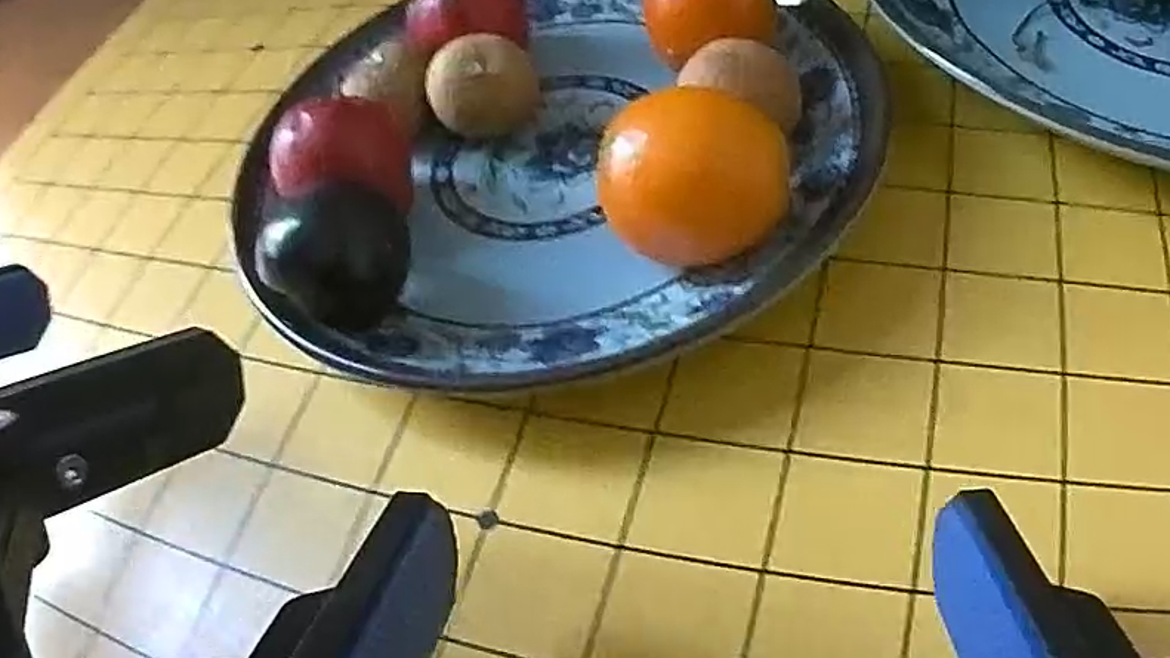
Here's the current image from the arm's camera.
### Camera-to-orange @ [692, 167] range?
15.5 cm

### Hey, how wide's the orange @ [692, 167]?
3.4 cm

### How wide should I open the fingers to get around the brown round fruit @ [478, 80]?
2.6 cm

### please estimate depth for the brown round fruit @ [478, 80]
19.3 cm

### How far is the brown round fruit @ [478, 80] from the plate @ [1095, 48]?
15.0 cm

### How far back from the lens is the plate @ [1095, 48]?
21.0 cm

